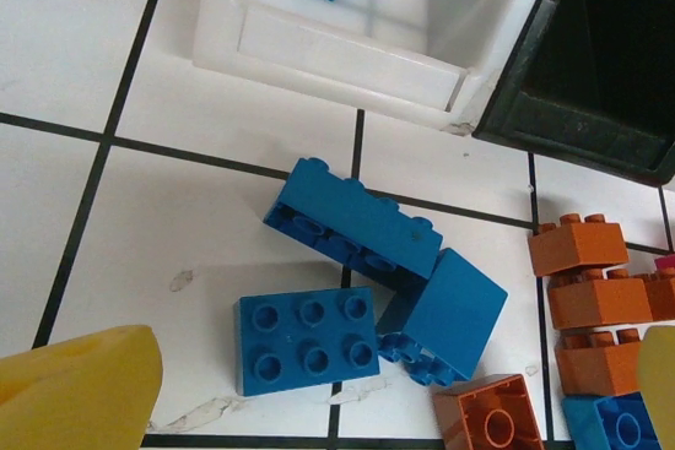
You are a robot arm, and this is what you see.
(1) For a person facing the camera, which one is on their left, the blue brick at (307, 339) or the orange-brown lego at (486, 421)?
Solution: the orange-brown lego
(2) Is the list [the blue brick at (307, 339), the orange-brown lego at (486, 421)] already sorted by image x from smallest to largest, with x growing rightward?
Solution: yes
